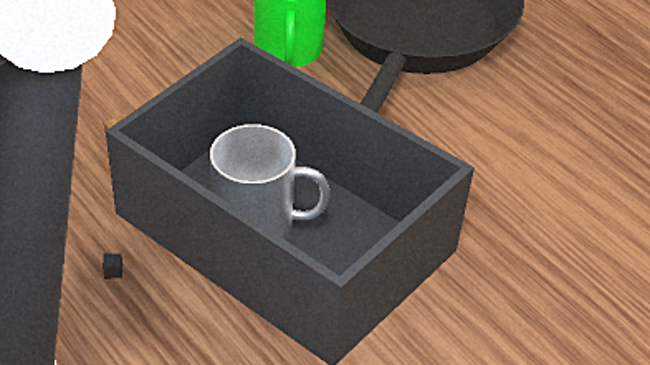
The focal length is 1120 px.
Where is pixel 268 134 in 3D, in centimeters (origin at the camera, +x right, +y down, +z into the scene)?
(-5.7, -4.8, 113.3)

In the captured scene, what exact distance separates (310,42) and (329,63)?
42mm

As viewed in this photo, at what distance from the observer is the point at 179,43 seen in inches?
54.83

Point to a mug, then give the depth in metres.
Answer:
(257, 164), 1.166 metres

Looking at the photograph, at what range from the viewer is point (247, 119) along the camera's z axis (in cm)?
127.2

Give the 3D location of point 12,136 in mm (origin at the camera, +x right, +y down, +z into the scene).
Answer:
(-193, -29, 676)

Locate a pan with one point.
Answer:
(422,9)

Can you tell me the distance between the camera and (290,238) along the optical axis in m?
1.17

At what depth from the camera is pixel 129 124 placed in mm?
1112

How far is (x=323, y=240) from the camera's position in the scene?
1.17 meters

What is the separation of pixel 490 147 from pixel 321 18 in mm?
252

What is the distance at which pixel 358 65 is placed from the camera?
54.23 inches

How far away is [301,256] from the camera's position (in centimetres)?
99.6

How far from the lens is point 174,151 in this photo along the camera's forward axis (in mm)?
1200
